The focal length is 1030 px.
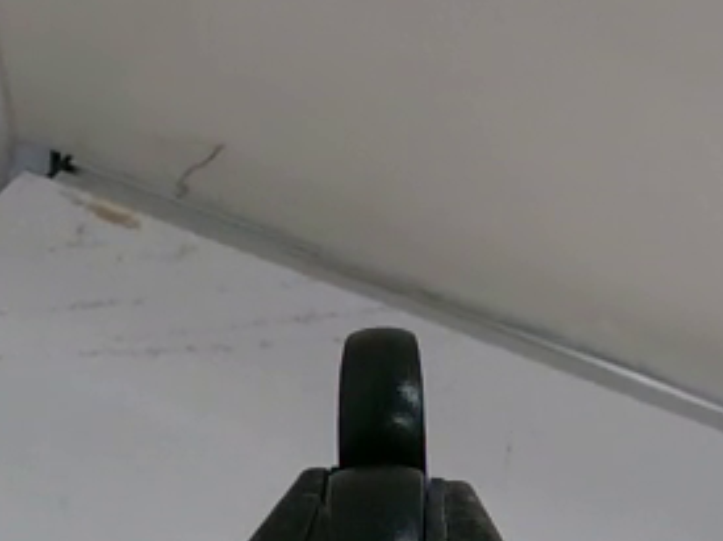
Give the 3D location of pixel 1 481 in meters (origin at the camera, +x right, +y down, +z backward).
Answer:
(-0.149, 0.088, -0.429)

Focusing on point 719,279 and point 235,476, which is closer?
point 235,476

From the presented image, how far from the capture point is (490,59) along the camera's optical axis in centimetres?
47.7

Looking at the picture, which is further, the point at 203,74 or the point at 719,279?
the point at 203,74

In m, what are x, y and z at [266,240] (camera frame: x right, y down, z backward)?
(-0.051, -0.015, -0.574)

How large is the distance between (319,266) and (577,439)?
0.168 metres

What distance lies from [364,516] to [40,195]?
48.7cm

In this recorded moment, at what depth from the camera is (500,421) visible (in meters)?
0.496

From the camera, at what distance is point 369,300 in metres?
0.544

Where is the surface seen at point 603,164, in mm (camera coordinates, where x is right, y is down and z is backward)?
(115, -50, -488)

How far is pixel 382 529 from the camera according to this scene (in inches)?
4.20

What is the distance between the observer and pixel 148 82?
1.828ft

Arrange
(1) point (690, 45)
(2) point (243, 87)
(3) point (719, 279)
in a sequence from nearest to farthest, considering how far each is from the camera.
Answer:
(1) point (690, 45) → (3) point (719, 279) → (2) point (243, 87)

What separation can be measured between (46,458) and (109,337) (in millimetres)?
75

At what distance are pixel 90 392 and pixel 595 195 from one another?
0.836ft

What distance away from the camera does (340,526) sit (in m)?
0.108

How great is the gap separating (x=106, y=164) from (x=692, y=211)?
0.325 meters

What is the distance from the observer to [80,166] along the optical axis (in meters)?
0.609

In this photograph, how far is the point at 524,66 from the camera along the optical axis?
0.472 meters

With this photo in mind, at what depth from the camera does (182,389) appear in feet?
1.573

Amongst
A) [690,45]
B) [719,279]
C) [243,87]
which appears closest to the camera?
[690,45]

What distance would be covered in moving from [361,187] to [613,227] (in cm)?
13.3
